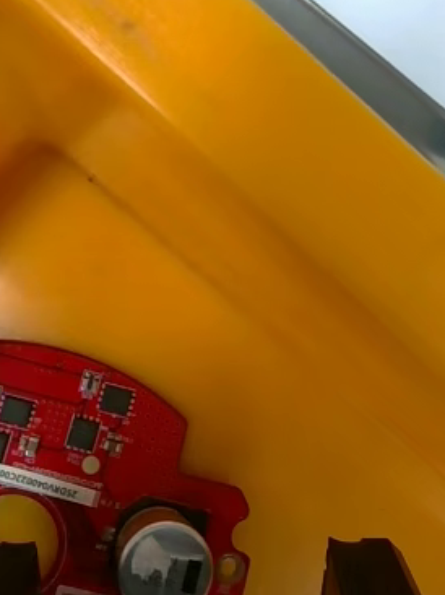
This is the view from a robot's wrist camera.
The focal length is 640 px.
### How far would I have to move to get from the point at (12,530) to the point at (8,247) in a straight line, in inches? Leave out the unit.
2.1

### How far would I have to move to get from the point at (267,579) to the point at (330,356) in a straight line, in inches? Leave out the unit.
2.1

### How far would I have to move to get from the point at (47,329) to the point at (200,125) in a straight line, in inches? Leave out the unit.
2.9

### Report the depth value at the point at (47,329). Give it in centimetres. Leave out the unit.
12.6

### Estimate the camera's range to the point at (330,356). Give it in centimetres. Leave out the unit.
11.6

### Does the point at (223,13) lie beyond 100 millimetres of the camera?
no

